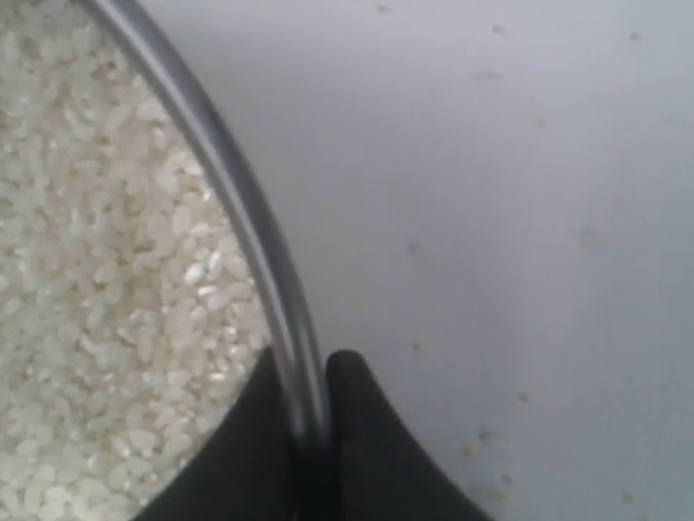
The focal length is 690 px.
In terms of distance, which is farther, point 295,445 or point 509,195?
point 509,195

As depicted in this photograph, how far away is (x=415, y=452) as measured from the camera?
0.10 meters

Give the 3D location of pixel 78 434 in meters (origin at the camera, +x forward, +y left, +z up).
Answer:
(0.132, 0.051, -0.033)

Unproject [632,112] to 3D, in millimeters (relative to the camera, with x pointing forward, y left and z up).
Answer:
(152, -61, 32)

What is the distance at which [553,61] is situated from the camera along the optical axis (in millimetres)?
152

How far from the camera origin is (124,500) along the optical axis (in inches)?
5.17

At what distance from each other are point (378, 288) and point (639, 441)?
0.06m

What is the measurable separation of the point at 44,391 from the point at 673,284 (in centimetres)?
12.9

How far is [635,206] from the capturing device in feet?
0.49

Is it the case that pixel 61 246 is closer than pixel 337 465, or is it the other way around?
pixel 337 465

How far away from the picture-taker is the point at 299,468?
0.10 metres

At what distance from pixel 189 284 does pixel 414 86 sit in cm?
6.4

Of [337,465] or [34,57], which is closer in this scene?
[337,465]

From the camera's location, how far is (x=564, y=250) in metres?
0.15

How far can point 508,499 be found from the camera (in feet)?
0.48

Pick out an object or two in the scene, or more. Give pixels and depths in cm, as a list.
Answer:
- grains [38,294]: 13.3 cm

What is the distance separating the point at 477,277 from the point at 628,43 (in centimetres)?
6.1

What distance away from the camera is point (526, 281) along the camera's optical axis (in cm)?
14.9
